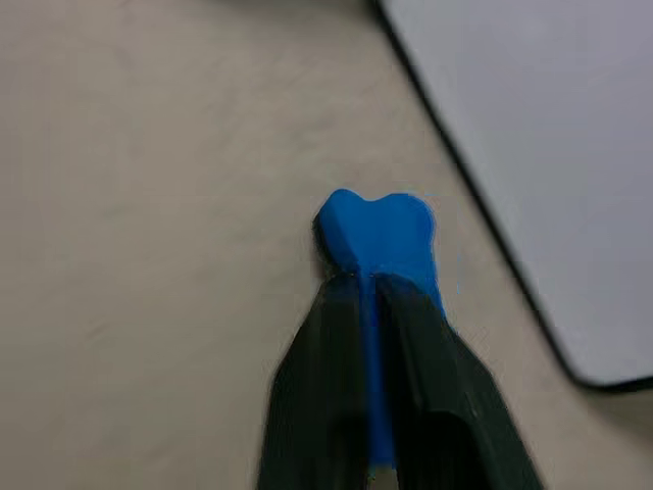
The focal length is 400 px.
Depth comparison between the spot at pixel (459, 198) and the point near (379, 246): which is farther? spot at pixel (459, 198)
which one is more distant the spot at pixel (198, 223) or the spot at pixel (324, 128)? spot at pixel (324, 128)
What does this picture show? A dark gripper is at a blue object with a notched end, above a pale beige surface, with part of a white, dark-edged panel at the upper right.
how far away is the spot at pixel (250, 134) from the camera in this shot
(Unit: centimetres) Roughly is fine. 13
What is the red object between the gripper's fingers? The object between the gripper's fingers is blue, not red, and it has a notched, rounded end.
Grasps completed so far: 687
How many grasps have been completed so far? So far, 687 grasps have been completed.
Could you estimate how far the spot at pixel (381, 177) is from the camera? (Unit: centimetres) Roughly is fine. 15
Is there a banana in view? No, there is no banana in view.
